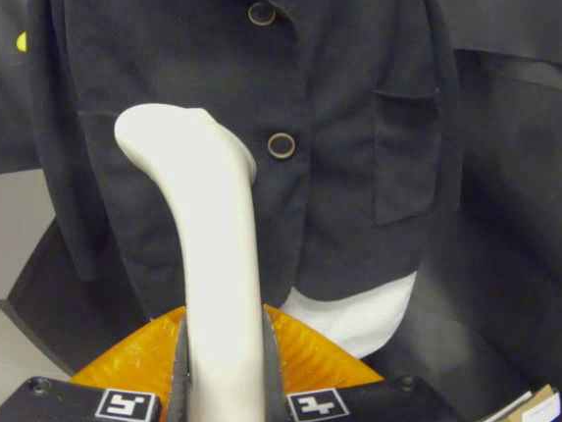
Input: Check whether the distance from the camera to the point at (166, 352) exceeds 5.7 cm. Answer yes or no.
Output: Yes
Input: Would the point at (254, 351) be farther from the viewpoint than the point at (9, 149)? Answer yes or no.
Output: No
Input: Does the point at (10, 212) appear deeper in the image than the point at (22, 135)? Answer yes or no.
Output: No
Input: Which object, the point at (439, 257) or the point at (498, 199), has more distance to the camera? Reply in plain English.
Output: Farther: the point at (439, 257)
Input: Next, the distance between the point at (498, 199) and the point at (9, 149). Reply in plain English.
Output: Roughly 113.3 cm in a straight line.
